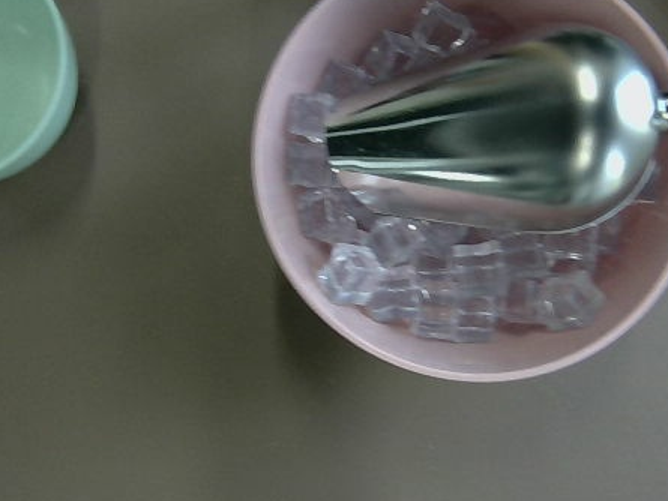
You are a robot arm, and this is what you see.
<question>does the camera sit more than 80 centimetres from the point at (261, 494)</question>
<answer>No.</answer>
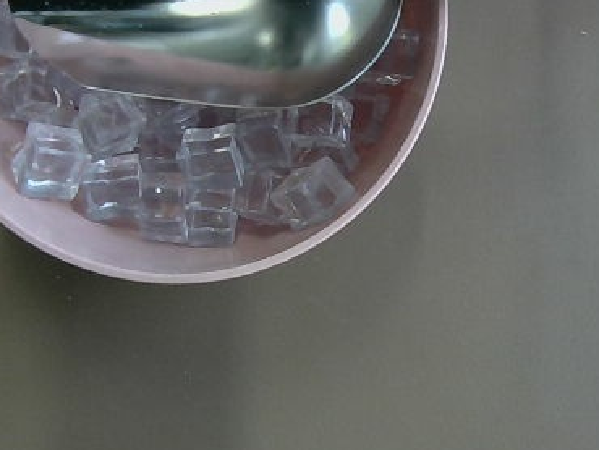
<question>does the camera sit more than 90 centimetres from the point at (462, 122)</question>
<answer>No.</answer>
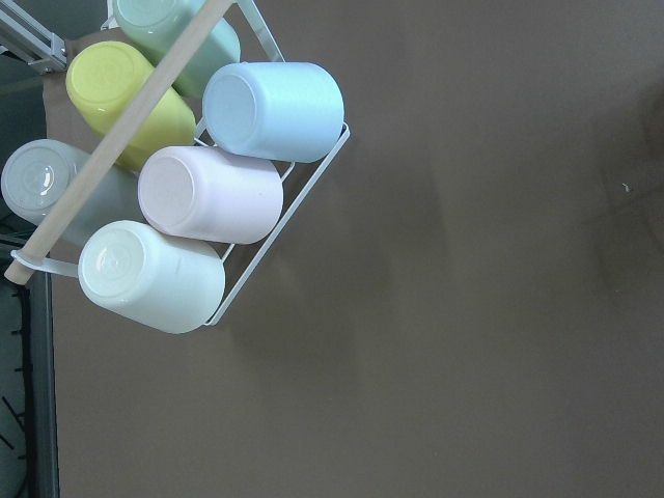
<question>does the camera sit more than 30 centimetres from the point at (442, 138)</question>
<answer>Yes.</answer>
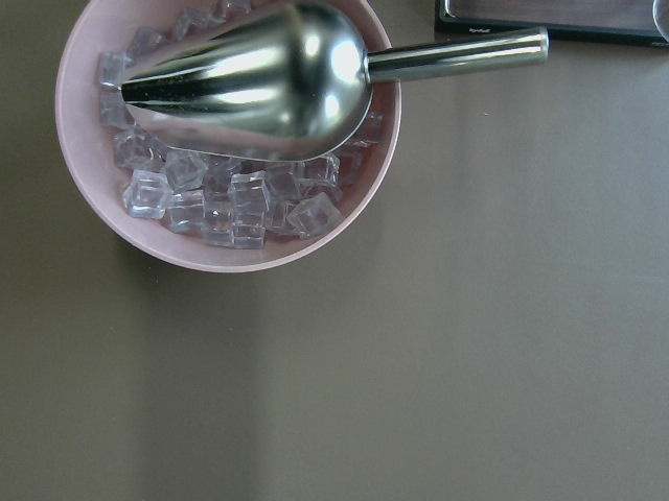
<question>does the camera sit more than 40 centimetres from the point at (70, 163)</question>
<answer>No.</answer>
